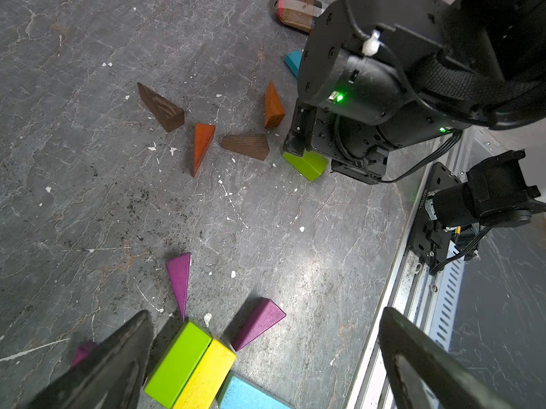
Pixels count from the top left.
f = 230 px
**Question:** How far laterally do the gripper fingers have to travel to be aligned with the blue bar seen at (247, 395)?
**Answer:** left 1.9 centimeters

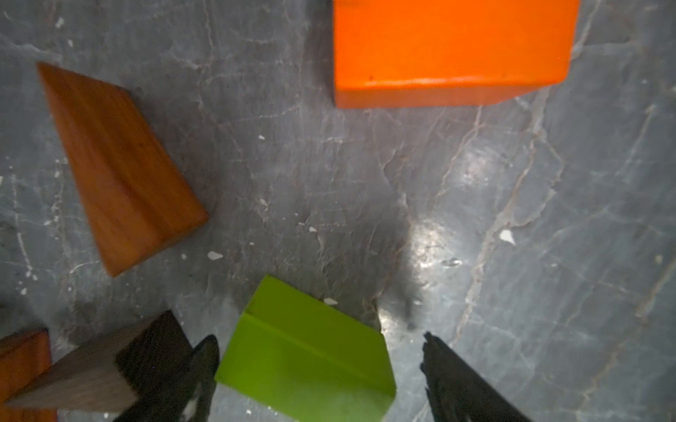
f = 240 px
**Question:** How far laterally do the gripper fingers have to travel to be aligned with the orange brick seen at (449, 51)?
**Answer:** right 3.3 centimeters

